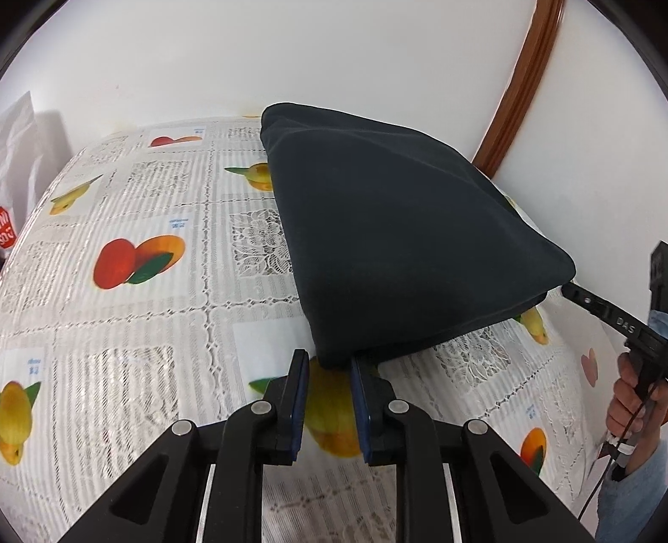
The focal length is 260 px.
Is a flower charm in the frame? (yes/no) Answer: no
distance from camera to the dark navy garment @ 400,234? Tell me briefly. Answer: The camera is separated from the dark navy garment @ 400,234 by 6.1 in.
